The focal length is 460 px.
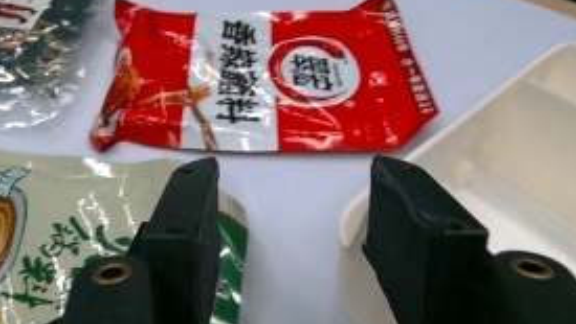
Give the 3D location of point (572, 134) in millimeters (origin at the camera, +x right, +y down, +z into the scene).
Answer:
(136, -13, 227)

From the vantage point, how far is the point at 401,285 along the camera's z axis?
8.6 cm

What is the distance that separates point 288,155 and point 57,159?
0.438 ft

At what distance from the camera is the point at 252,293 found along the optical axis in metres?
0.210

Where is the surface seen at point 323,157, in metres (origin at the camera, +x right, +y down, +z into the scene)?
(0.021, -0.003, 0.273)

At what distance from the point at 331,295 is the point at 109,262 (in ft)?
0.523

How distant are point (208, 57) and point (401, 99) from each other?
13.5 cm

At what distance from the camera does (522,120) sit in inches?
9.54

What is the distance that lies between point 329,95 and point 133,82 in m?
0.126

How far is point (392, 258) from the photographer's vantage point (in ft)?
0.295

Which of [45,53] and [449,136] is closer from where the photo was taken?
[449,136]

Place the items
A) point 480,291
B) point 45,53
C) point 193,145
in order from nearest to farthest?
point 480,291 < point 193,145 < point 45,53

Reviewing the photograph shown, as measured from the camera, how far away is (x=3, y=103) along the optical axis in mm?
275

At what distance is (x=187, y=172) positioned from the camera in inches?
3.74

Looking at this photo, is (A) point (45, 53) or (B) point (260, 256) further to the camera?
(A) point (45, 53)

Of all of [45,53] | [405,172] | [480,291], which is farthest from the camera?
[45,53]

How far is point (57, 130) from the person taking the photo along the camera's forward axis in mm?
272

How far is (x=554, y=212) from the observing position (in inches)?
9.96

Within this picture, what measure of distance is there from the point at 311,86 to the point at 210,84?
67 mm

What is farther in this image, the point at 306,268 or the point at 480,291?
the point at 306,268

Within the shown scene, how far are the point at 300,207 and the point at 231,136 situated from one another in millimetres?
64

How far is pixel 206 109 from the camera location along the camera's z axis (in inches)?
11.24

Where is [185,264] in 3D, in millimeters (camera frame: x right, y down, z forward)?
(-16, 16, 70)
